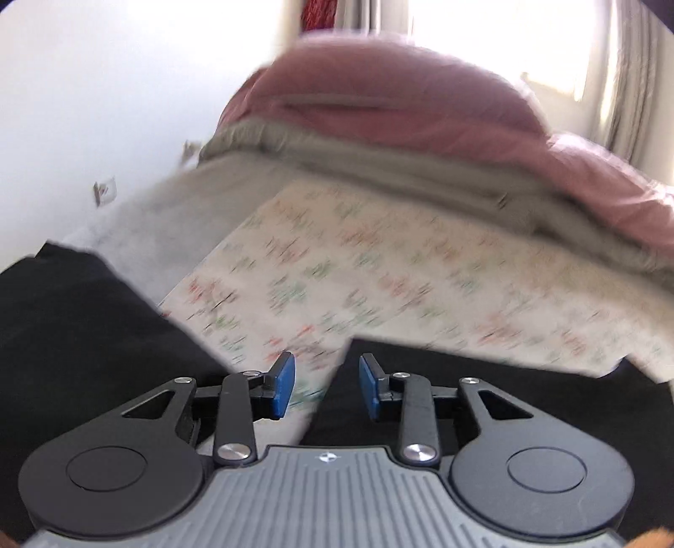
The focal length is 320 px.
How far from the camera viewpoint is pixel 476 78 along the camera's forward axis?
47.9 cm

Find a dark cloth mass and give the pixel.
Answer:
[76, 337]

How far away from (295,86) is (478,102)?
38.2 cm

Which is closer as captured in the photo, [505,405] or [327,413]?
[505,405]

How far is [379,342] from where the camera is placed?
0.283 m

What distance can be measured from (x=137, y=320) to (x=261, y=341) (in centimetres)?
11.2

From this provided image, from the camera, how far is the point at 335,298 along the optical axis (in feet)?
1.066

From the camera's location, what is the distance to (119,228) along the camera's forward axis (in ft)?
1.242

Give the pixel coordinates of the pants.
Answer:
(484, 366)

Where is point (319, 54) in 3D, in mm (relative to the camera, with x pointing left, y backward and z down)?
(18, -545, -508)

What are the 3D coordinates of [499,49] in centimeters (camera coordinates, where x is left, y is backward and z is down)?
(-122.3, -148.7, -169.2)

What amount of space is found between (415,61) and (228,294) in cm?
57.9

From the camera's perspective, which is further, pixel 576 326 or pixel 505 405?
pixel 576 326

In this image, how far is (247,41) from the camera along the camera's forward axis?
1293 millimetres

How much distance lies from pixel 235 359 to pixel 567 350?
361 mm

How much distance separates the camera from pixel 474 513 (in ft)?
0.140

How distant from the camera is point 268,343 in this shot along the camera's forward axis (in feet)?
0.907

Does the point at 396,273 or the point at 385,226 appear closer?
the point at 396,273

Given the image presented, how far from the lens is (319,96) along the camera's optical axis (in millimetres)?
574
